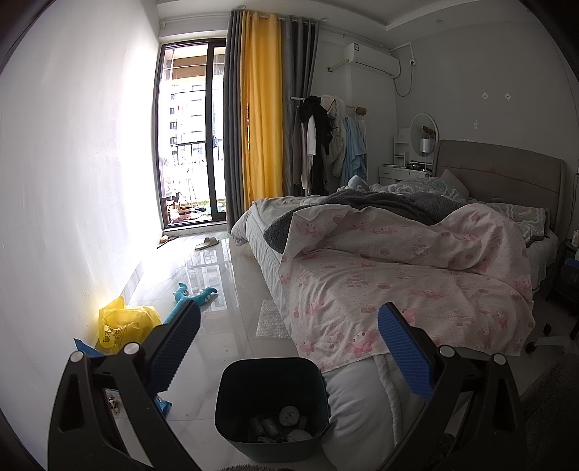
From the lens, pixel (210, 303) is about 44.7 in away.
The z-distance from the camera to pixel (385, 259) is 23.3 in.
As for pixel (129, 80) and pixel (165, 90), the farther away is pixel (165, 90).
